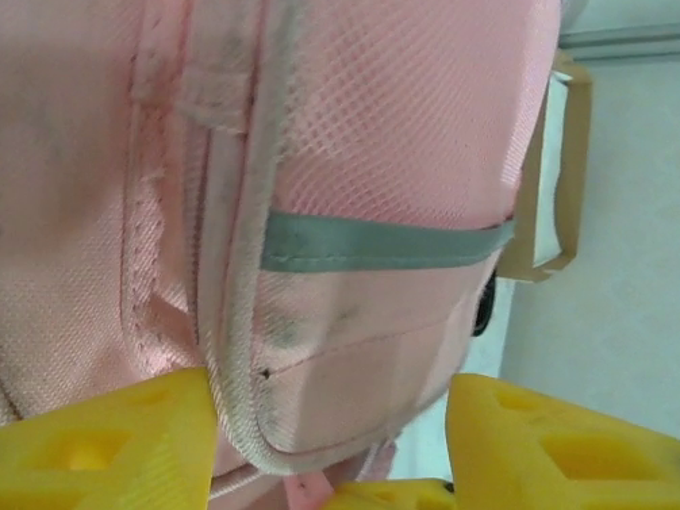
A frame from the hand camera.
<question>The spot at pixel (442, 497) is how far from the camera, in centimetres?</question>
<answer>15.1 cm</answer>
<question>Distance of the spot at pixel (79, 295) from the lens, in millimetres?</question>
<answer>98 mm</answer>
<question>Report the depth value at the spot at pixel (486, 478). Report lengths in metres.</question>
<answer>0.075 m</answer>
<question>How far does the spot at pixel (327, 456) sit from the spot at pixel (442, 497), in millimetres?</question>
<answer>51 mm</answer>
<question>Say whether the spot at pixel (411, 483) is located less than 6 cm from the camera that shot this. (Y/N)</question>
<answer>N</answer>
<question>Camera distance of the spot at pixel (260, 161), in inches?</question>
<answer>3.3 in</answer>
